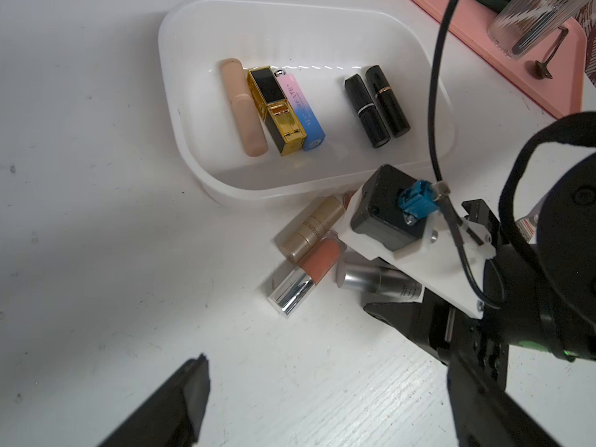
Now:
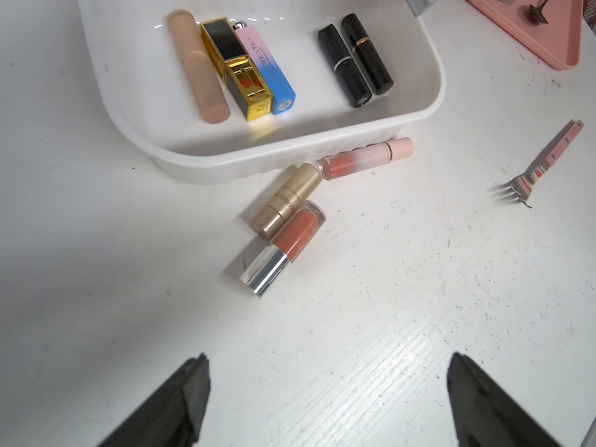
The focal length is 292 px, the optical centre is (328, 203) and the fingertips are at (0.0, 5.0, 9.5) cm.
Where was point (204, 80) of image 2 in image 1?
[248, 120]
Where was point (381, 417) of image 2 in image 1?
[389, 437]
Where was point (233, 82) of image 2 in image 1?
[272, 122]
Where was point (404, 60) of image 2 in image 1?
[420, 109]
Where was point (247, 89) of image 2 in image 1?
[284, 128]
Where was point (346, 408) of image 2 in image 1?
[357, 425]
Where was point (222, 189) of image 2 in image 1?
[258, 215]
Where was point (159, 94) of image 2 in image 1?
[208, 128]
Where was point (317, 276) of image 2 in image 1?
[336, 299]
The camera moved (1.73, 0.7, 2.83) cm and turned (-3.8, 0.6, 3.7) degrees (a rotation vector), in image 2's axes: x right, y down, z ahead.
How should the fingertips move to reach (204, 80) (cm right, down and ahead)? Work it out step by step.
Match in image 1: (248, 120)
Lens distortion: small
With the camera's turn undone = (248, 120) rotated by (3.8, -0.6, -3.7) degrees = (237, 104)
Parallax in x = 237 - 204 = 33 px
Pixels from centre = 237 - 328 = -91 px
Depth = (focal length · move right - pixels from centre · move ahead) / parallax = (292 · 1.73 - (-91) · 2.83) / 33 = (505.16 - (-257.53)) / 33 = 762.69 / 33 = 23.1 cm
Right of the camera ≈ -9.8 cm
Down from the camera ≈ -9.1 cm
From the fingertips = (right, down, depth) - fingertips = (-9.8, -9.1, 23.1) - (0.0, 5.0, 9.5) = (-9.8, -14.1, 13.6) cm
Between the fingers? no
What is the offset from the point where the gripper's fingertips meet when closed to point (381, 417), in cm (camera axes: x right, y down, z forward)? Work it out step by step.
Match in image 1: (389, 437)
Lens distortion: small, but non-square pixels can throw off triangulation
Estimated depth ≈ 21.6 cm
Right of the camera ≈ 3.9 cm
Down from the camera ≈ 14.8 cm
From the fingertips = (right, down, depth) - fingertips = (3.9, 14.8, 21.6) - (0.0, 5.0, 9.5) = (3.9, 9.8, 12.1) cm
Between the fingers? no
